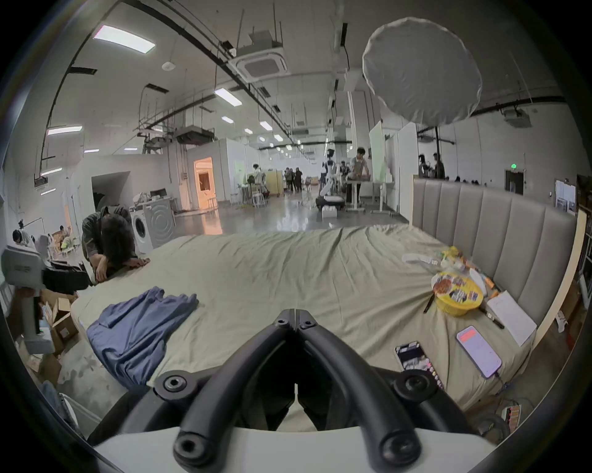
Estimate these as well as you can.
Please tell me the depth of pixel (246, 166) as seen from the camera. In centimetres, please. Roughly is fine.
about 723 cm

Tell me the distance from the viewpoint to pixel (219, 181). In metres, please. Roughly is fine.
about 6.79 m

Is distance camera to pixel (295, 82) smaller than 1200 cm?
yes

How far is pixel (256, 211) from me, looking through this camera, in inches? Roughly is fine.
about 200 in

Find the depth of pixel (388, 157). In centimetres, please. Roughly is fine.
about 353 cm

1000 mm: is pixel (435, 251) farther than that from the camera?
no

